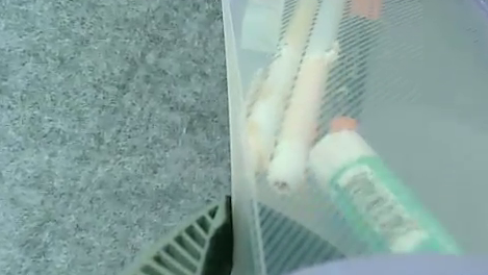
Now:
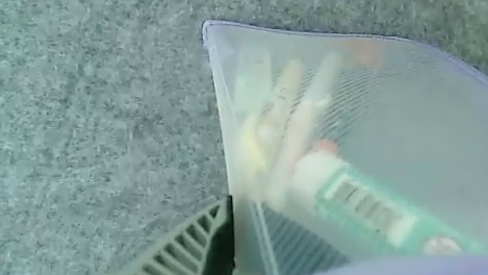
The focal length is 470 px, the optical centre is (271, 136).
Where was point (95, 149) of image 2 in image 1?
[146, 139]
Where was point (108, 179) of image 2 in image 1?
[156, 171]
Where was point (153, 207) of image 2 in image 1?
[196, 205]
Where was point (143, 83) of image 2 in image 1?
[202, 79]
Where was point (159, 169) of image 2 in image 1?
[207, 167]
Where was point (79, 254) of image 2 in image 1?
[117, 243]
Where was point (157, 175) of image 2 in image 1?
[204, 173]
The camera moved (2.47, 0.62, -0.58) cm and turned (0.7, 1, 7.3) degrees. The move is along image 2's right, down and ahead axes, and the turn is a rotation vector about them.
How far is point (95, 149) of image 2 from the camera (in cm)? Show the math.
Same point in image 1: (146, 139)
Lens distortion: small
With the camera's turn undone = (146, 139) rotated by (-0.7, -1, -7.3) degrees = (139, 161)
Disparity in x = 139 - 95 = 44 px
Pixels from centre = 139 - 271 = -132 px
Depth = (focal length · move right - pixels from centre · move ahead) / disparity = (470 · 2.47 - (-132) · (-0.58)) / 44 = (1160.9 - 76.56) / 44 = 1084.34 / 44 = 24.6 cm
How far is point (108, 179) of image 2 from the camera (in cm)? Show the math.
Same point in image 1: (156, 171)
Lens distortion: small
With the camera's turn undone = (156, 171) rotated by (-0.7, -1, -7.3) degrees = (153, 192)
Disparity in x = 153 - 108 = 45 px
Pixels from centre = 153 - 271 = -118 px
Depth = (focal length · move right - pixels from centre · move ahead) / disparity = (470 · 2.47 - (-118) · (-0.58)) / 45 = (1160.9 - 68.44) / 45 = 1092.46 / 45 = 24.3 cm
